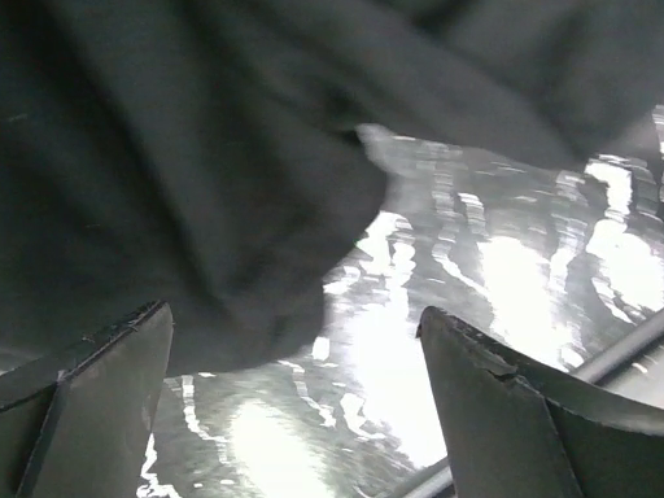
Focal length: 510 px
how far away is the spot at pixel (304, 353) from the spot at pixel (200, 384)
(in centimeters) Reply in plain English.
distance from the spot at pixel (200, 384) to the spot at pixel (304, 353) is roughly 5.2cm
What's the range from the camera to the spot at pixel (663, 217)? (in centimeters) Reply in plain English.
From where the picture was taken, the spot at pixel (663, 217) is about 30.9cm away.
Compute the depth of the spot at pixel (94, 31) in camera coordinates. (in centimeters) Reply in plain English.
In camera coordinates, the spot at pixel (94, 31) has a depth of 16.6cm.
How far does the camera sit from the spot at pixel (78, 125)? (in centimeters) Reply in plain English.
Seen from the camera, the spot at pixel (78, 125) lies at a depth of 17.7cm.
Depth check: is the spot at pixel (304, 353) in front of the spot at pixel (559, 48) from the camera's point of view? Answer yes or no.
No
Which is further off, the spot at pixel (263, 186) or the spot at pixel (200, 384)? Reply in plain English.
Given the spot at pixel (263, 186) and the spot at pixel (200, 384), the farther one from the lens is the spot at pixel (200, 384).
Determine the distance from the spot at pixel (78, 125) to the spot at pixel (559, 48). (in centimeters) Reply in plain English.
Measured point to point, the spot at pixel (78, 125) and the spot at pixel (559, 48) are 18.0cm apart.
